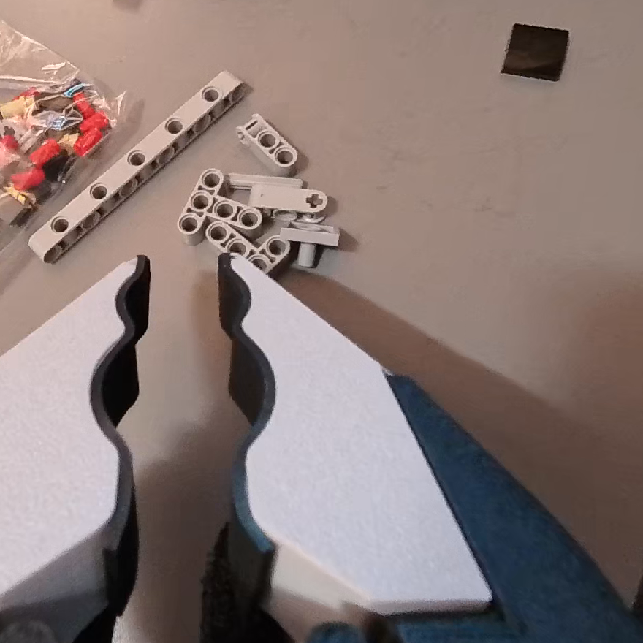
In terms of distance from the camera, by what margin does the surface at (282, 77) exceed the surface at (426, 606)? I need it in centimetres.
13.2
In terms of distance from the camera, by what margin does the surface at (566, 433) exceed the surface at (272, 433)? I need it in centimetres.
8.7
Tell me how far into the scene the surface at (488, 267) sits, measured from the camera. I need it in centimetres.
18.4
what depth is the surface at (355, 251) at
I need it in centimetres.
18.2
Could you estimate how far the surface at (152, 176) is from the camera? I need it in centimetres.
18.4
